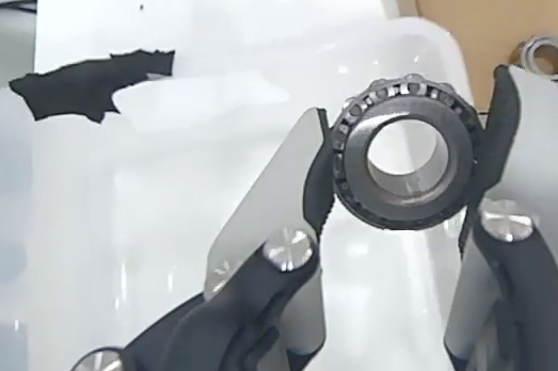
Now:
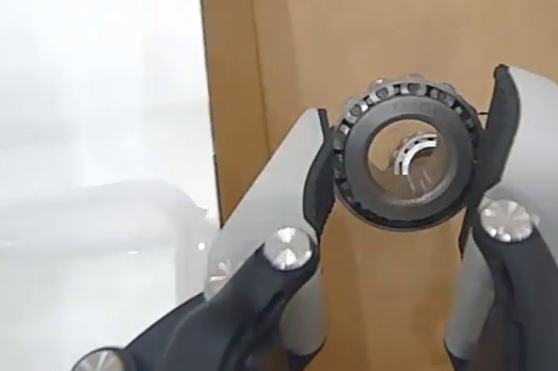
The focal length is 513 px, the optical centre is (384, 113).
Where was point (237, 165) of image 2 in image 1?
hidden
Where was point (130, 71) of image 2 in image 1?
[286, 5]
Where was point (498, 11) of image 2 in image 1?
out of view
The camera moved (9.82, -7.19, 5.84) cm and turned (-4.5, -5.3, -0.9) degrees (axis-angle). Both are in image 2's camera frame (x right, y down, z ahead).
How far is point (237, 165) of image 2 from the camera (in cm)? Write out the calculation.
In image 1: hidden, so can't triangulate
Estimated depth ≈ 19.2 cm
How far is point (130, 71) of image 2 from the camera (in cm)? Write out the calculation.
In image 1: (286, 5)
Lens distortion: small
With the camera's turn undone = (286, 5) rotated by (4.5, 5.3, 0.9) degrees = (335, -37)
Shift in x = 335 - 130 = 205 px
Pixels from centre = 335 - 384 = -49 px
Depth = (focal length · move right - pixels from centre · move ahead) / shift = (513 · 9.82 - (-49) · 5.84) / 205 = (5037.66 - (-286.16)) / 205 = 5323.82 / 205 = 26.0 cm
